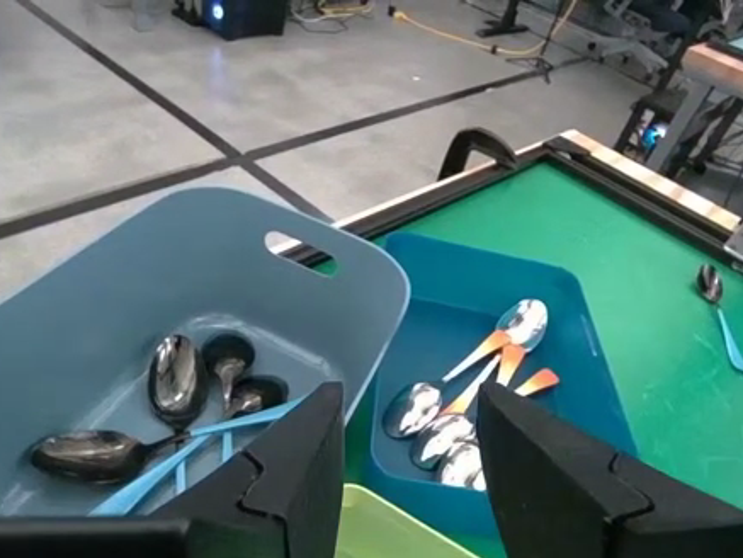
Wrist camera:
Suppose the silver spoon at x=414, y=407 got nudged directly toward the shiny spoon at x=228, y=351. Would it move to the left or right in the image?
Left.
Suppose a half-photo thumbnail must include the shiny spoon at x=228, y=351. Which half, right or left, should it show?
Left.
